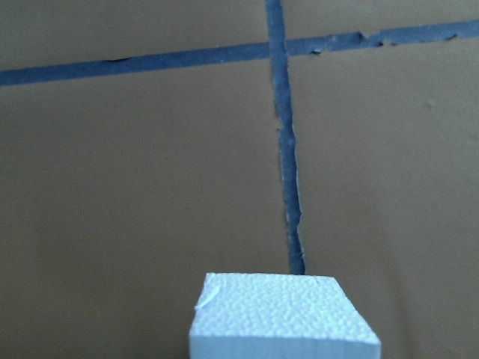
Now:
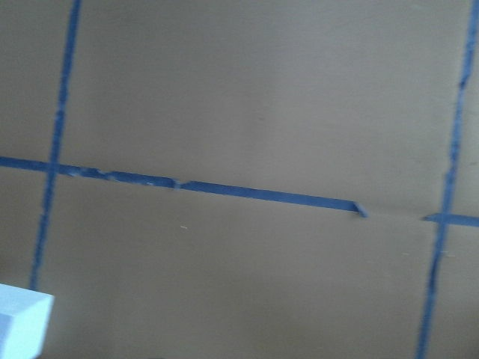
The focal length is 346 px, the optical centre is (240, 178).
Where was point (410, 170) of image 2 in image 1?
out of view
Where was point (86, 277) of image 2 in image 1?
[384, 224]
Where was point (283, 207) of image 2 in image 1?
out of view
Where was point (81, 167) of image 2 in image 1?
[330, 37]
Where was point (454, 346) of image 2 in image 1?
out of view
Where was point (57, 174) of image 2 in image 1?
[287, 58]
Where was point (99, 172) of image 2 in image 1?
[364, 36]
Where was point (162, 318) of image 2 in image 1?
out of view
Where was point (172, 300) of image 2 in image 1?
out of view
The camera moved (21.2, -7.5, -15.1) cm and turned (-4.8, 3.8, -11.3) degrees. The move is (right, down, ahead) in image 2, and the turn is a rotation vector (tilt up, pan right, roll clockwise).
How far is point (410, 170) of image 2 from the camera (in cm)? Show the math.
Same point in image 1: out of view, so can't triangulate
Estimated depth ≈ 34.0 cm
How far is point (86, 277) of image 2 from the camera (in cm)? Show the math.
Same point in image 1: (384, 224)
Lens distortion: small
Without the rotation = (384, 224) rotated by (4.8, -3.8, 11.3) degrees = (348, 218)
Shift in x = 348 − 86 = 262 px
Pixels from centre = 348 − 240 = 108 px
Depth = (focal length × move right − pixels from centre × move ahead) / shift = (346 × 21.2 − 108 × (-15.1)) / 262 = (7335.2 − (-1630.8)) / 262 = 8966 / 262 = 34.2 cm
